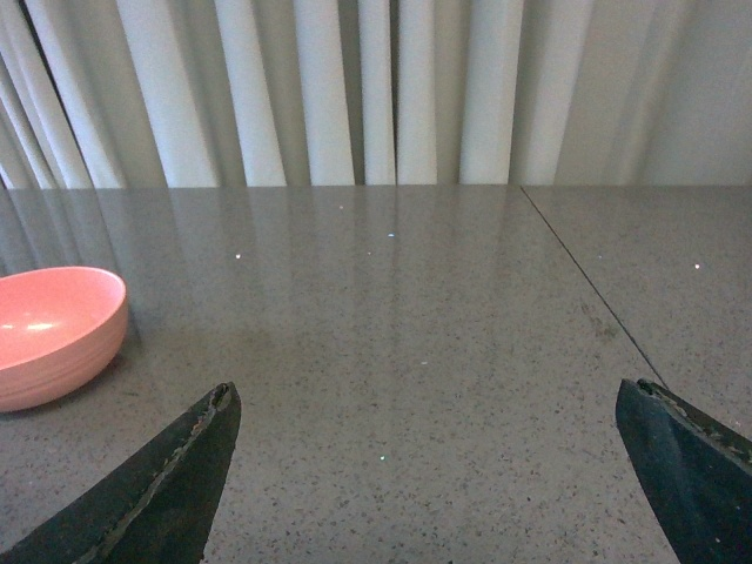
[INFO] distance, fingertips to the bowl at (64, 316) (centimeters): 39
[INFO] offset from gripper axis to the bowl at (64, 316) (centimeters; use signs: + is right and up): (-27, -14)
